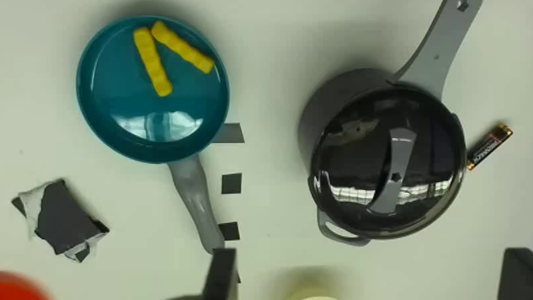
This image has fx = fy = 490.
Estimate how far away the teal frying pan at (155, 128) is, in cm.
39.4
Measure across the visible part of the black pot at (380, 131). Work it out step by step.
True span ≈ 11.6 cm
Edges: (308, 102), (457, 118)
Apparent span = √((457 - 308)² + (118 - 102)²) = 150 px
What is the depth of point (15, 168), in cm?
41.2
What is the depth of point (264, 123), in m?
0.417
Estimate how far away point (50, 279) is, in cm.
46.7
